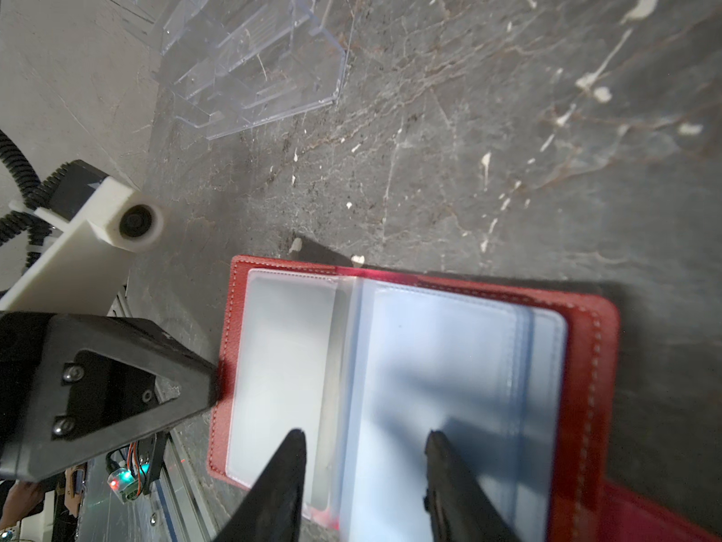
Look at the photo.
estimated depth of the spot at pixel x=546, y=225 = 9 cm
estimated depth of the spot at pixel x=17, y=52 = 45 cm
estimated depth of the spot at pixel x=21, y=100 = 46 cm
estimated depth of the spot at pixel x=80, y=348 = 14 cm
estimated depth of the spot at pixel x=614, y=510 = 7 cm
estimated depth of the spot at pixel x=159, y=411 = 14 cm
